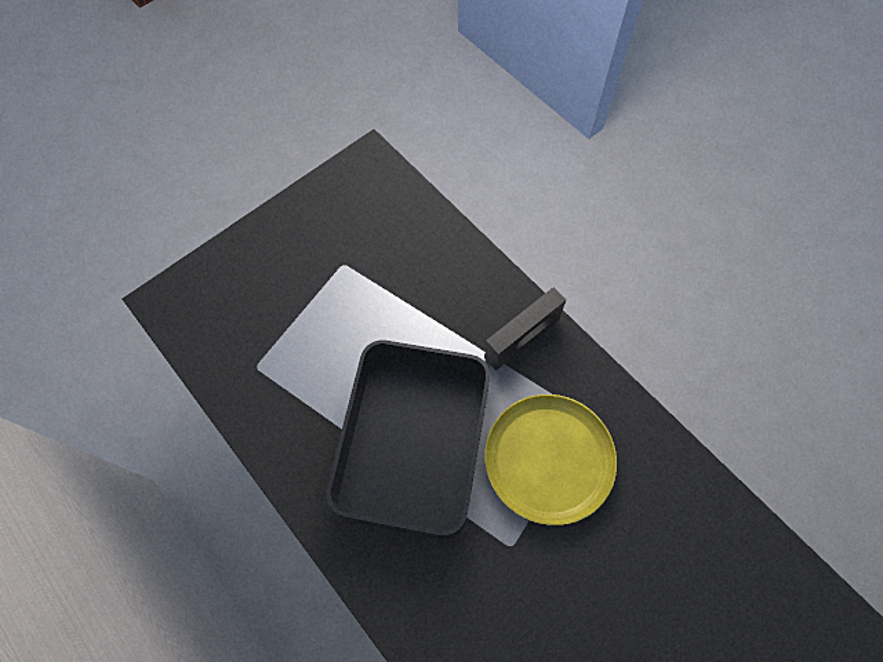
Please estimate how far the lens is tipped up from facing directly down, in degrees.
23
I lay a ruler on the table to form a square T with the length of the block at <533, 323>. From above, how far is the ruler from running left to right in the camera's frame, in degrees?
54
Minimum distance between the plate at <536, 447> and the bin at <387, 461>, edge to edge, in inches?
0.4
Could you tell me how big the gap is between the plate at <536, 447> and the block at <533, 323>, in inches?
2.5
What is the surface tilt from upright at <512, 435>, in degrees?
89
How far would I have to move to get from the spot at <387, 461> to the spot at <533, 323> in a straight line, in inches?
12.0
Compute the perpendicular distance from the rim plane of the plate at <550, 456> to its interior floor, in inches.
0.7
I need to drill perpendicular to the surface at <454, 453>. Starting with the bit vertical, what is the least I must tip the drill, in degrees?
0
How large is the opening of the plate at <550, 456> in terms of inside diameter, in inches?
7.5
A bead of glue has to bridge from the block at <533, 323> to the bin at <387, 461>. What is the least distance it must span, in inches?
0.8
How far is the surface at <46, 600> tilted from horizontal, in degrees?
90
